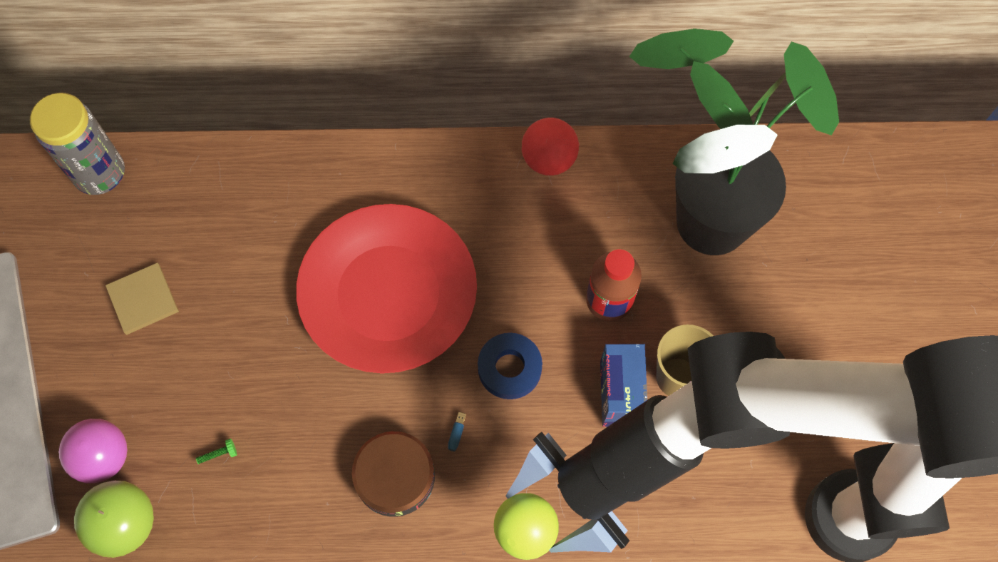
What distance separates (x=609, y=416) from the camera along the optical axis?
1153mm

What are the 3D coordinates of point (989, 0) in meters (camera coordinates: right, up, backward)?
(0.640, 0.366, -1.441)

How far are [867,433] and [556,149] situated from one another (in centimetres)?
58.5

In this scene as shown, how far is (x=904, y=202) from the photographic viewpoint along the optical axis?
129.3 cm

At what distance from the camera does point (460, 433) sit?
1183 millimetres

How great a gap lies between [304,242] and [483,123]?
533 millimetres

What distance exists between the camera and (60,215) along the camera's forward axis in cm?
128.3

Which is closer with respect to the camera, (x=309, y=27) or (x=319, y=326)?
(x=319, y=326)

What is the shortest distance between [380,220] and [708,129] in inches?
16.07

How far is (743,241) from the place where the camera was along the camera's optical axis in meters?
1.229

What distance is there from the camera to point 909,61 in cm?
157.7

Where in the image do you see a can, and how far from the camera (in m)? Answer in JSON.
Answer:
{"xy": [393, 473], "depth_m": 1.142}

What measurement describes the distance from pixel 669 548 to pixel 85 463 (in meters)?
0.605

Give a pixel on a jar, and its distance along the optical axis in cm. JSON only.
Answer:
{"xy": [77, 143], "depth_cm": 118.5}

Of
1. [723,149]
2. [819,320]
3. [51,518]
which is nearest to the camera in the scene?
[723,149]

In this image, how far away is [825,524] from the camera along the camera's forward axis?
3.691 feet

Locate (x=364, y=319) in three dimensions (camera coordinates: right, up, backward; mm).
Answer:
(-150, -43, -1234)

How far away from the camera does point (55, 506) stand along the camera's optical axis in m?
1.157

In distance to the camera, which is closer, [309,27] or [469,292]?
[469,292]
